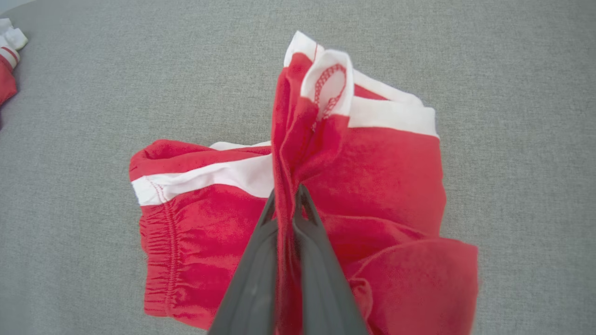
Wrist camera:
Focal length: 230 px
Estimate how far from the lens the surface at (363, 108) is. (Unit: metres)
approx. 0.148 m
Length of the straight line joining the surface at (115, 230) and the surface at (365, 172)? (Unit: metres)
approx. 0.207 m
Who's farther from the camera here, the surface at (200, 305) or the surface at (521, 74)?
the surface at (521, 74)
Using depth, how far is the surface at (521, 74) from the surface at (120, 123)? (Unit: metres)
approx. 0.344 m
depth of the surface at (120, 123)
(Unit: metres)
approx. 0.208 m
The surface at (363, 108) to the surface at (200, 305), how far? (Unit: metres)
approx. 0.161 m
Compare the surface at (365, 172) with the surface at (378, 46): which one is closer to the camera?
the surface at (365, 172)
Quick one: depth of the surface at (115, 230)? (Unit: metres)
approx. 0.189 m
